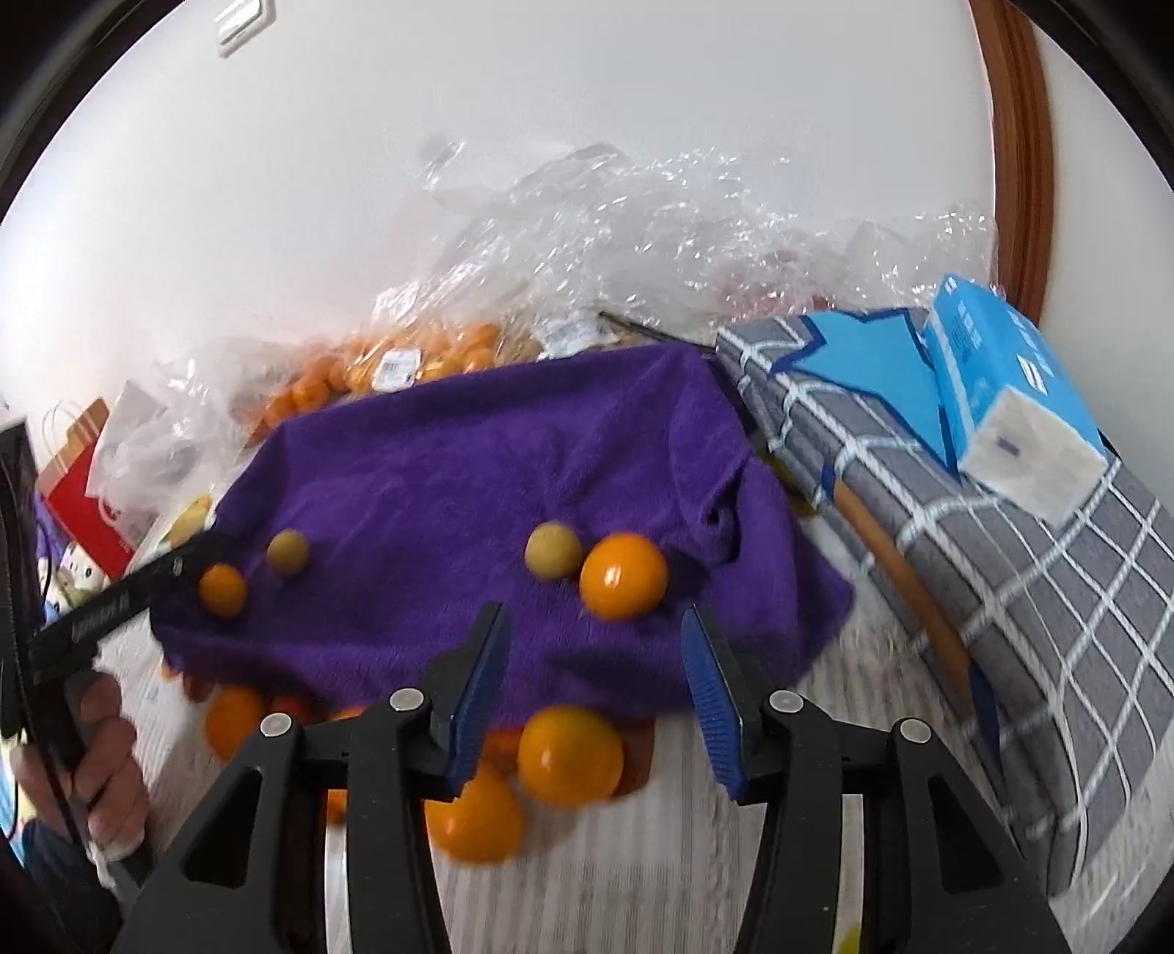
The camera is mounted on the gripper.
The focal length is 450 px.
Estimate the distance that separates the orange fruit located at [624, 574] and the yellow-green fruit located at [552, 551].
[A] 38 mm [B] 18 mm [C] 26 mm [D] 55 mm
A
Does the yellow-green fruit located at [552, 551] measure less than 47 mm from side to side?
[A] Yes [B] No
A
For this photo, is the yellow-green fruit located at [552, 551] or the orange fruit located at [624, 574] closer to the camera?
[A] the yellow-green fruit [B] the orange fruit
B
